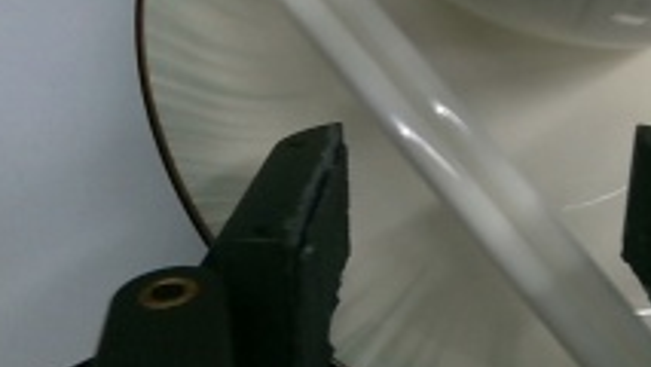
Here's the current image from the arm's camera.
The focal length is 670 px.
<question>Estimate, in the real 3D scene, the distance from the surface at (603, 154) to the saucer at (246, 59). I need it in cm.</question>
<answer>roughly 7.8 centimetres</answer>
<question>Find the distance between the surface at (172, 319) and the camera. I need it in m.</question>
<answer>I'd estimate 0.065 metres.</answer>
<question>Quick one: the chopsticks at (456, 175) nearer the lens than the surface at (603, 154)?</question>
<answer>Yes.</answer>
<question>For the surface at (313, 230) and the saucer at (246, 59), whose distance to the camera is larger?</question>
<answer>The saucer at (246, 59) is deeper.</answer>
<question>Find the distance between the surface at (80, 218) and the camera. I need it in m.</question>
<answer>I'd say 0.151 metres.</answer>
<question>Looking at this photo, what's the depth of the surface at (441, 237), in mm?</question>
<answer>Roughly 129 millimetres.</answer>
